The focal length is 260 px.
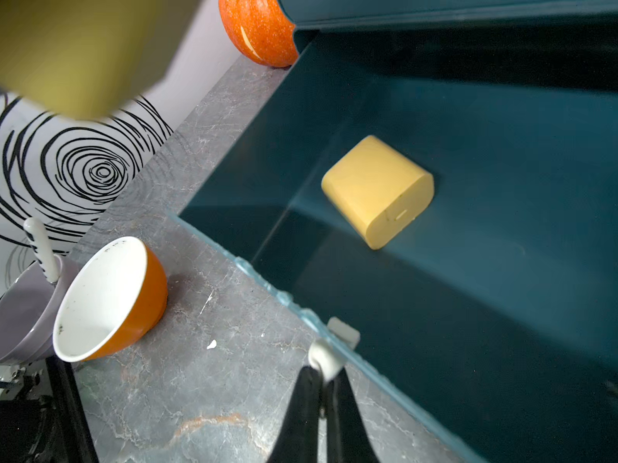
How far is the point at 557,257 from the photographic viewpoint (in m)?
0.100

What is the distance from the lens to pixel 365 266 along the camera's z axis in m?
0.138

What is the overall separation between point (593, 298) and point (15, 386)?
0.514 m

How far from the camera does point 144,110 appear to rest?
518 mm

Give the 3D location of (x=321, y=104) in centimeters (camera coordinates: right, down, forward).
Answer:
(0.9, -7.5, 16.4)

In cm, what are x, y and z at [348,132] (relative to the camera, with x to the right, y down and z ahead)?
(2.8, -6.3, 17.5)

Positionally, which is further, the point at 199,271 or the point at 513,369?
the point at 199,271

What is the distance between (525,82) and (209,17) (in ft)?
2.030

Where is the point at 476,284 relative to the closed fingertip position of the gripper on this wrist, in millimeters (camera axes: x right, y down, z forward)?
(69, -29, 16)

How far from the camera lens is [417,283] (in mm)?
123

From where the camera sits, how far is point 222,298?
0.276m

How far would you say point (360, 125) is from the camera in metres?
0.172

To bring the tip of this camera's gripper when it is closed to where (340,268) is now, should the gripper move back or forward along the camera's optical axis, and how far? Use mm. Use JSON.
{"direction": "forward", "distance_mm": 48}

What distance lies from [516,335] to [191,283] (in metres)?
0.299

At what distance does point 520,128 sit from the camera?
12.1 centimetres

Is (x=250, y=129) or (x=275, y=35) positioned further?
(x=275, y=35)

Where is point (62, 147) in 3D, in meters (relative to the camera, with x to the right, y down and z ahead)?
(-0.417, -0.134, 0.460)

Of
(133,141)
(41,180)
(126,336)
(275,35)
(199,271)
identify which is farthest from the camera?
(133,141)

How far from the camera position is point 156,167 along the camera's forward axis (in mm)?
467

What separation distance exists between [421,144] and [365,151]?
38mm

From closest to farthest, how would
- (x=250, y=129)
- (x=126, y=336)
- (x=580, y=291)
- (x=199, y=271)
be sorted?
(x=580, y=291), (x=250, y=129), (x=126, y=336), (x=199, y=271)

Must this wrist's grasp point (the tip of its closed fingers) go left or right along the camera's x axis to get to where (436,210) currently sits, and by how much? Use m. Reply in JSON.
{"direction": "right", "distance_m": 0.061}

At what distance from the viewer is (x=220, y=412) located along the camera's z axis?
0.728ft

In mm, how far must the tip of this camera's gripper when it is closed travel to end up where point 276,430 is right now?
139

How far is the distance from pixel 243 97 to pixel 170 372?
39.6 cm

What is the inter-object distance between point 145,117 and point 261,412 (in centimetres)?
54.6

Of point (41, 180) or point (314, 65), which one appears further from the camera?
point (41, 180)
